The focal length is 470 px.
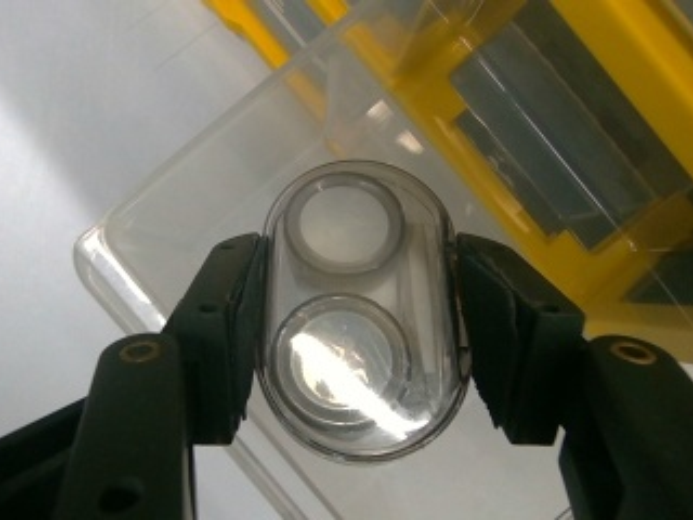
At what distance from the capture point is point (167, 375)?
0.204ft

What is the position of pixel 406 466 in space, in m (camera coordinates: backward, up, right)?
(-0.295, -0.129, 0.037)

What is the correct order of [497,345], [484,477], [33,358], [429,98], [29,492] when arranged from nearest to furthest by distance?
1. [29,492]
2. [497,345]
3. [429,98]
4. [33,358]
5. [484,477]

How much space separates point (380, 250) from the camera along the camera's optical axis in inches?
3.41

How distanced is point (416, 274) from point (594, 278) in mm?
131

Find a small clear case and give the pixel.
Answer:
[358,315]

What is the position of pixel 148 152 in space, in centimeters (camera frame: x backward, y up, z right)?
(-28.6, 6.7, -12.4)

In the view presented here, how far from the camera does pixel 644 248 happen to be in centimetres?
18.1

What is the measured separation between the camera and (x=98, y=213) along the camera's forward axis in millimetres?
280

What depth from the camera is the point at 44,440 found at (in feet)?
0.203

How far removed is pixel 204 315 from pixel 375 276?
0.101ft

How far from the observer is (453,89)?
180 mm

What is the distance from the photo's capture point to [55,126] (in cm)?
27.8

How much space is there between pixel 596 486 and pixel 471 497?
0.874 ft

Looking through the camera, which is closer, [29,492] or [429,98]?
[29,492]

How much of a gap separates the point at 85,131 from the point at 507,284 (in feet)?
0.945

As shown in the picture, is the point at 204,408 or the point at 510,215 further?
the point at 510,215

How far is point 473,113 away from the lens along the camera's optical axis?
0.181 m
